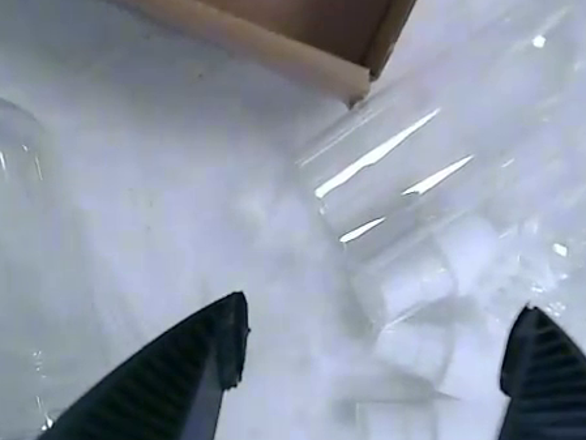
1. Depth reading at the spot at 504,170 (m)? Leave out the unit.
0.185
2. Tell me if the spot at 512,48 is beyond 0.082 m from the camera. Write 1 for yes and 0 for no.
1
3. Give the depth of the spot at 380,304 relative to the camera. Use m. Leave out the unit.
0.187
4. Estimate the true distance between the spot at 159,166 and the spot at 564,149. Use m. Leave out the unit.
0.127
